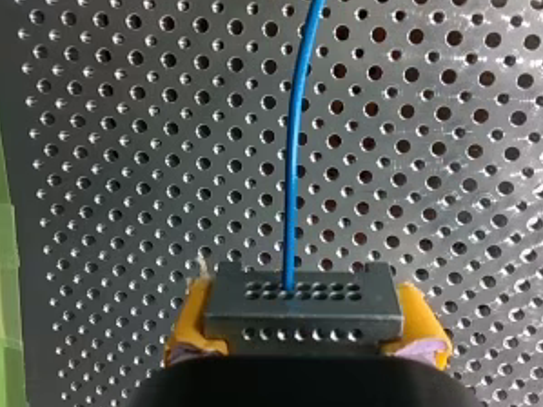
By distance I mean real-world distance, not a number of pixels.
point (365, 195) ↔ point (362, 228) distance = 21 mm
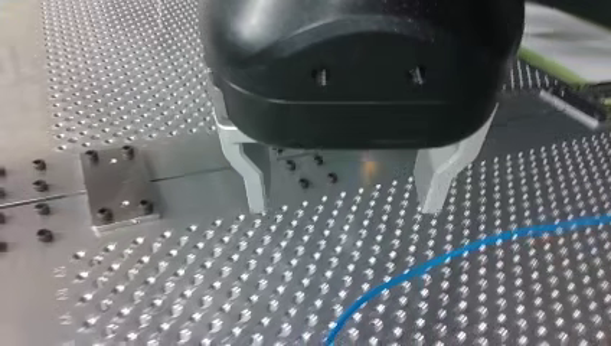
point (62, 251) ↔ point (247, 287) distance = 135 mm
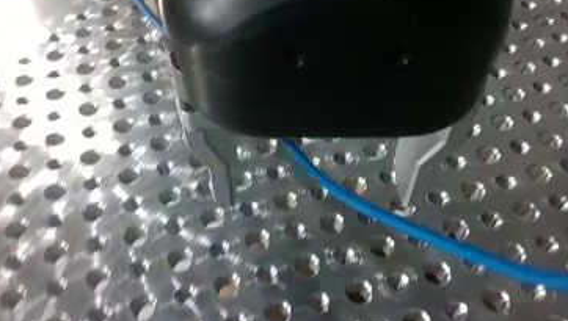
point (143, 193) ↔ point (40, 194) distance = 41 mm
